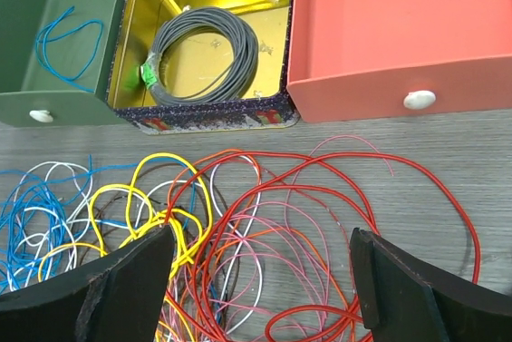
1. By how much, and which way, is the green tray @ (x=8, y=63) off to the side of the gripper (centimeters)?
left 30.7 centimeters
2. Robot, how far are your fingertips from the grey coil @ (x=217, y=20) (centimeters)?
28.7 centimeters
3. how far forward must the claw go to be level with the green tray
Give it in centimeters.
30.5 centimeters
